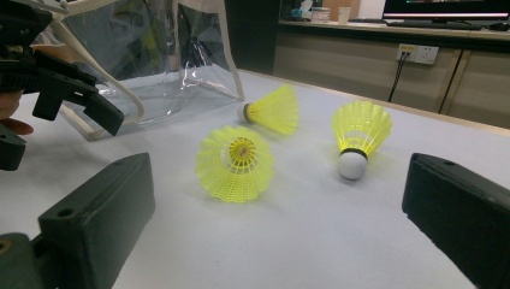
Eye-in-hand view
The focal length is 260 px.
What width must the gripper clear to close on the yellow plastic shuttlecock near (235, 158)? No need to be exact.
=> 64 mm
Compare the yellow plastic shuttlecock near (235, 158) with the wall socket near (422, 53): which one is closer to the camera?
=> The yellow plastic shuttlecock
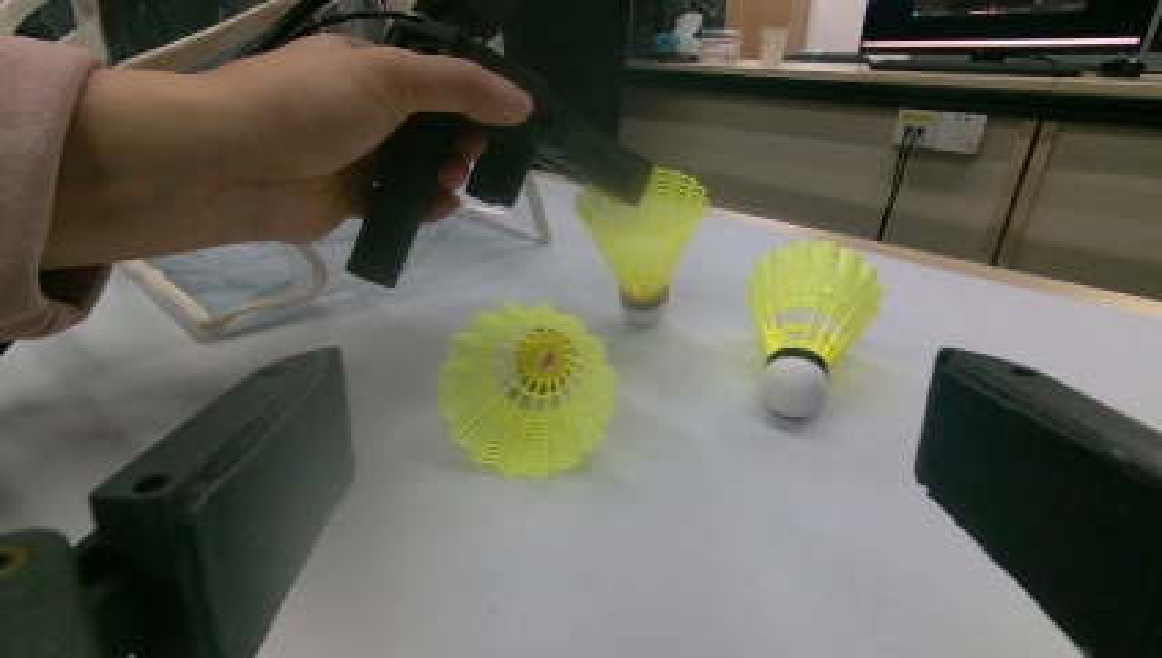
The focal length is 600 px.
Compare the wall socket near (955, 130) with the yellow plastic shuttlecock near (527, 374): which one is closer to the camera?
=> The yellow plastic shuttlecock
